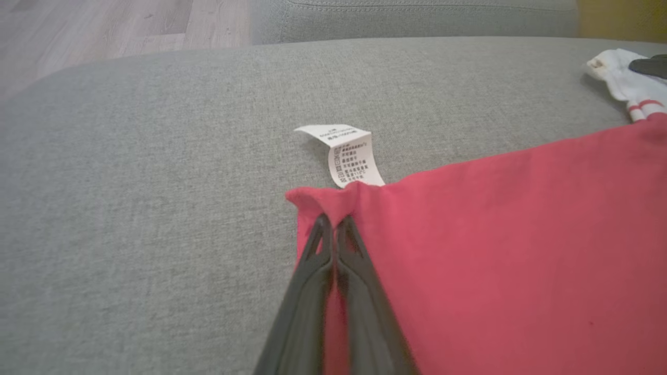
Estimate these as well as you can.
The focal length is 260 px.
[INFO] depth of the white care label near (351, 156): 0.136 m.
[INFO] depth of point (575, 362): 0.093 m.
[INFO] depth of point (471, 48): 0.217 m.
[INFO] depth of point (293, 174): 0.132 m.
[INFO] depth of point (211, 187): 0.128 m.
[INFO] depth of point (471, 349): 0.095 m.
